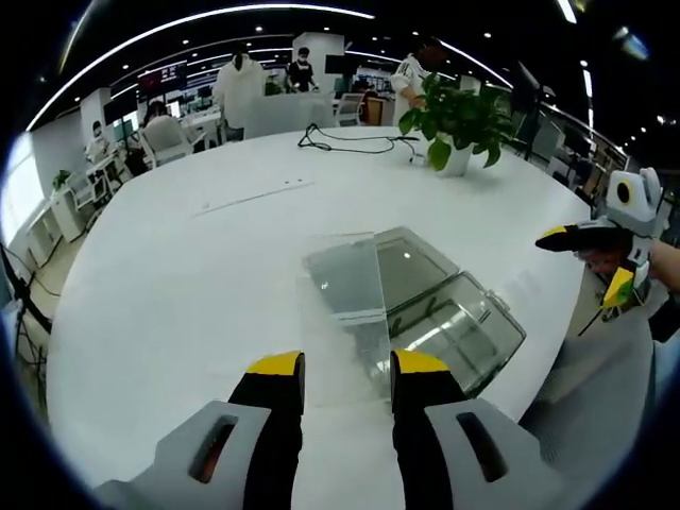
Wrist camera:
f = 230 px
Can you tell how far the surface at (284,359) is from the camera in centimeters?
Roughly 9.6 centimeters.

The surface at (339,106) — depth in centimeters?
231.0 centimeters, roughly.

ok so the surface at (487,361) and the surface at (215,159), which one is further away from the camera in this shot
Looks like the surface at (215,159).

